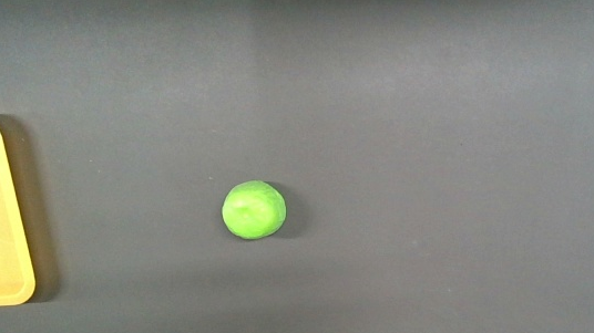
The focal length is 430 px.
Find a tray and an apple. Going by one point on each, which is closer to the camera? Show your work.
Tray: pixel (11, 237), depth ~ 59.5 cm
Apple: pixel (254, 209), depth ~ 52.1 cm
Comparison: 52.1 < 59.5
Closer to the camera: apple
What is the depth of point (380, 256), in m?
0.598
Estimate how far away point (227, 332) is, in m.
0.623
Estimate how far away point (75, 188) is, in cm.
58.3
